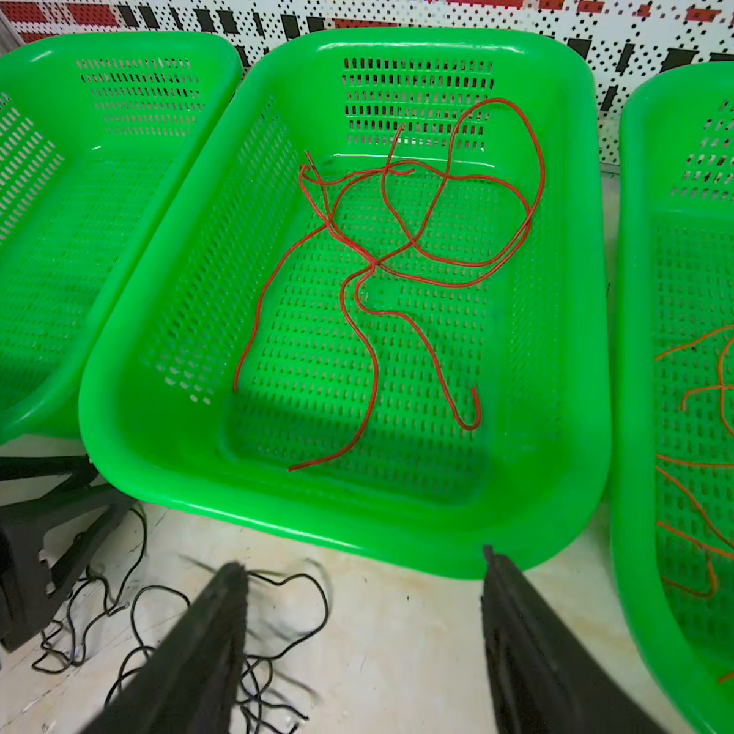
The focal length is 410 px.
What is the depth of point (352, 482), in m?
0.274
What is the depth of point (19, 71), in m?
0.404
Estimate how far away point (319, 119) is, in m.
0.390
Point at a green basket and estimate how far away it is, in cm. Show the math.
Pixel: (435, 490)
Endpoints: (161, 225), (606, 333)
Size in the image = √((606 - 161)² + (333 - 225)²) = 458 px
Physical size ≈ 26.8 cm
Distance from the camera = focal length × physical size / size in the image = 410 × 26.8 / 458 = 24.0 cm
